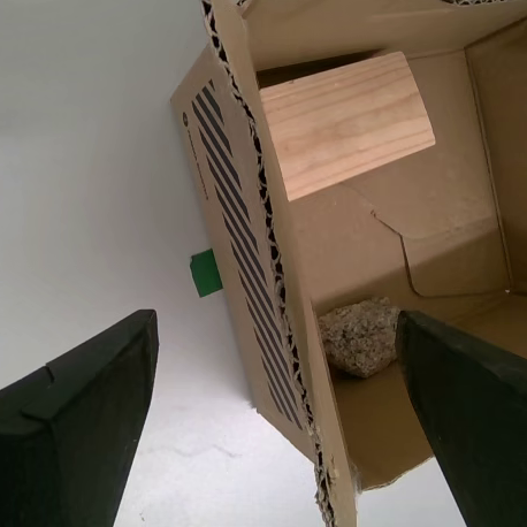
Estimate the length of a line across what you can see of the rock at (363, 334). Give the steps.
Physical span ≈ 4.4 cm
Edges: (355, 304), (374, 373)
Span in pixels = sqrt((374 - 355)^2 + (373 - 304)^2) = 72 px
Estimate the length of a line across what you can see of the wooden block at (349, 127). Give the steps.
Physical span ≈ 6.0 cm
Edges: (333, 69), (362, 172)
Span in pixels = sqrt((362 - 333)^2 + (172 - 69)^2) = 107 px
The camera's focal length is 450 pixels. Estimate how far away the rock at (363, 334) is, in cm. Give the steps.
Depth = focal length * physical span / span in pixels = 450 * 4.4 / 72 = 27.5 cm
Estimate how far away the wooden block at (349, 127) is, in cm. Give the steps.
Depth = focal length * physical span / span in pixels = 450 * 6.0 / 107 = 25.2 cm
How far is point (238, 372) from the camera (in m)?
0.28
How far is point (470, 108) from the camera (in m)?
0.33
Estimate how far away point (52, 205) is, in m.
0.24
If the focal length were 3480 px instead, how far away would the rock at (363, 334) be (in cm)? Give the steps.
Depth = focal length * physical span / span in pixels = 3480 * 4.4 / 72 = 212.7 cm
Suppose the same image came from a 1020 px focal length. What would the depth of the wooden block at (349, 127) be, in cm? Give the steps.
Depth = focal length * physical span / span in pixels = 1020 * 6.0 / 107 = 57.2 cm
